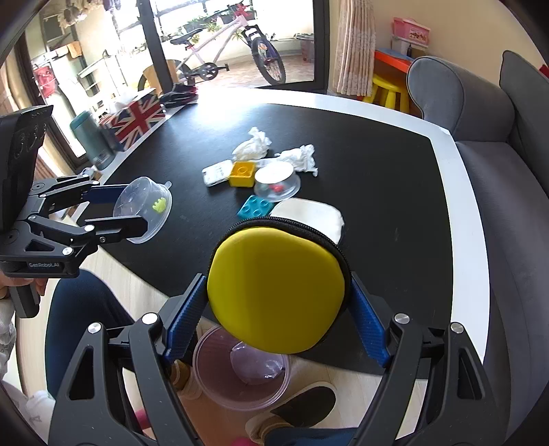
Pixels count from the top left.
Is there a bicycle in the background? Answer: Yes, a bicycle is standing beyond the large window or doorway.
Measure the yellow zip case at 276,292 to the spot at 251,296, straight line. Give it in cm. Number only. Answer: 1.3
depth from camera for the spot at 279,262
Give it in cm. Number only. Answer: 9.5
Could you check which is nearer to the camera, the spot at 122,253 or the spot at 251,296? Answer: spot at 251,296
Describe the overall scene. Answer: A dark table with a white border stands in a bright room, with a few small items such as toy bricks and crumpled tissues on top. Two grippers are in view, each holding something, and a grey cushioned seat runs along the right side. Beyond the glass at the back is a lit area with a bike.
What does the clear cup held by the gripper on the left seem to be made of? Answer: Transparent plastic
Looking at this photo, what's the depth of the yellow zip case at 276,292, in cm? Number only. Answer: 9.6
